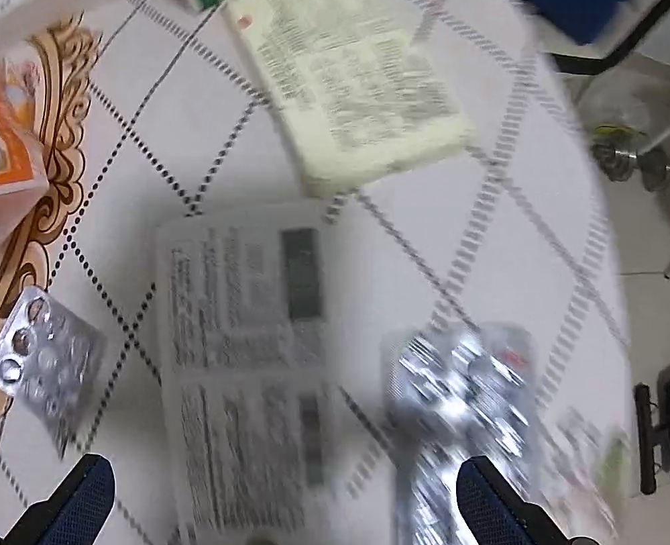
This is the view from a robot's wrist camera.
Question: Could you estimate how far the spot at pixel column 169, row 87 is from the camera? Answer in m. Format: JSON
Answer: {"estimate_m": 0.167}

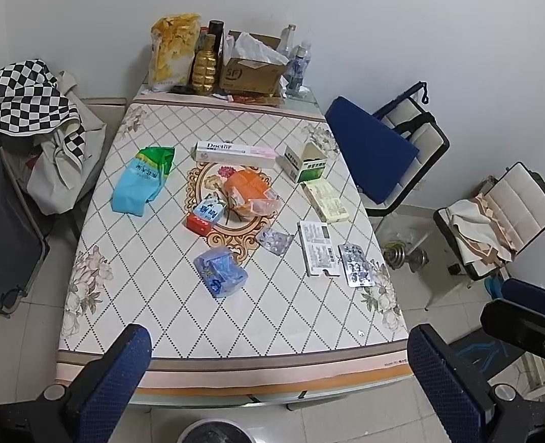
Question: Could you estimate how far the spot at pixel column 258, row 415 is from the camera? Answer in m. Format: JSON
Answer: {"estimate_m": 1.001}

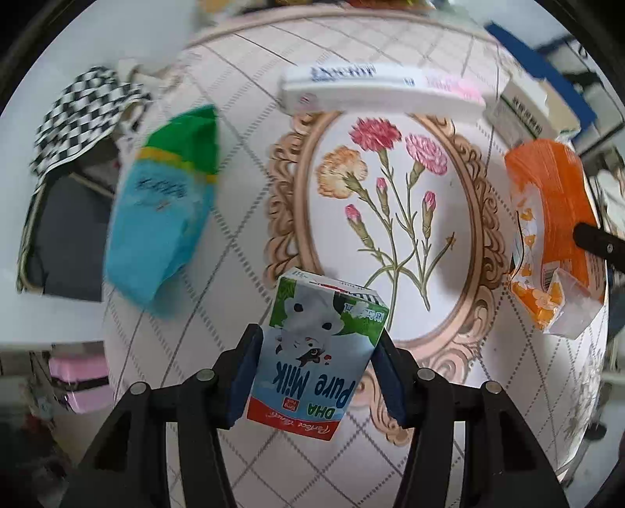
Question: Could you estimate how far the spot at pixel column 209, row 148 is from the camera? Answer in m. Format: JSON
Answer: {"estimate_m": 0.177}

